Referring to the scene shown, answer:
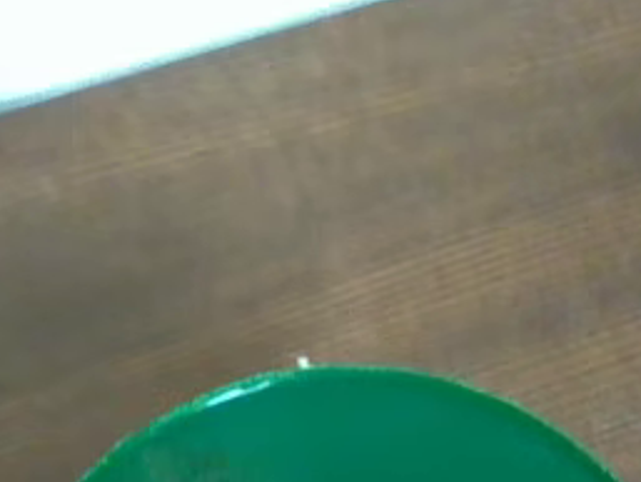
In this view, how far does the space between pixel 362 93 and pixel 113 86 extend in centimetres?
7.1

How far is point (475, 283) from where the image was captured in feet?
0.65

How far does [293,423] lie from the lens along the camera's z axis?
74mm

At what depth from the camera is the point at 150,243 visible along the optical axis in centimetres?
21.2

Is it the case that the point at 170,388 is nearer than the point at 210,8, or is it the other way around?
the point at 170,388

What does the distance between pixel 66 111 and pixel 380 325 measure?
0.11 meters

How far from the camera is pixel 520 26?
231mm

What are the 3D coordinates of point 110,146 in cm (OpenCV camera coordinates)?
(-5.7, -2.6, 22.6)

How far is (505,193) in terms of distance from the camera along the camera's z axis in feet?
0.68

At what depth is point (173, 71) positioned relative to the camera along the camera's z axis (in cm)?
23.5

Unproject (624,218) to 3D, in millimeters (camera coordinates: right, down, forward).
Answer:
(77, -6, 203)

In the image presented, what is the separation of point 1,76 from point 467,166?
0.14m

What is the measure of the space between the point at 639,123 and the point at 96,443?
0.16 meters

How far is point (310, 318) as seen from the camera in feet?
0.65

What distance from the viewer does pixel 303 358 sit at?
0.639 feet

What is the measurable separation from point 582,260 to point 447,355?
0.137ft

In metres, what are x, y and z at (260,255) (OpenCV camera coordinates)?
(-0.015, 0.004, 0.207)

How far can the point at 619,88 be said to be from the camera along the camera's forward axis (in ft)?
0.72

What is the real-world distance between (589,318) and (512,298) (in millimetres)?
19

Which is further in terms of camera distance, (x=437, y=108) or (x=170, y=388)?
(x=437, y=108)

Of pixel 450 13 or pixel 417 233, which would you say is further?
pixel 450 13

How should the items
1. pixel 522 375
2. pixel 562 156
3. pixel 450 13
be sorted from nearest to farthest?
pixel 522 375 < pixel 562 156 < pixel 450 13

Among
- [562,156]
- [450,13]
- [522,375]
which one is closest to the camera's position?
[522,375]
